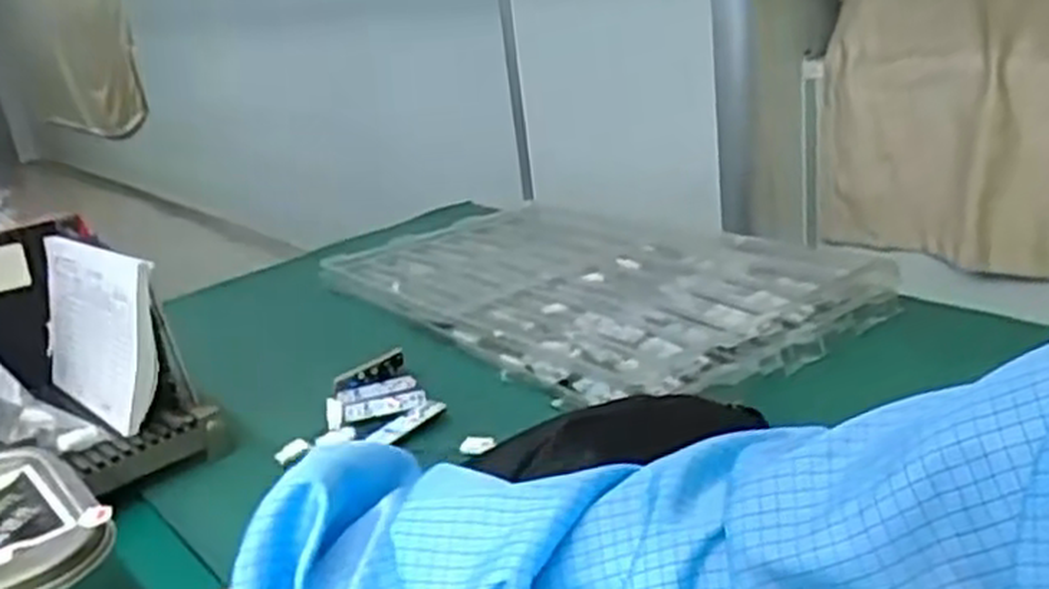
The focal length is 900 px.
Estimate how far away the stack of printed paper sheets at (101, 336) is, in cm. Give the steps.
Endpoints: (116, 251), (123, 436)
Physical size ≈ 15.0 cm
Size in pixels = √((123 − 116)² + (436 − 251)²) = 185 px
Depth = focal length × physical size / size in pixels = 900 × 15.0 / 185 = 73.0 cm
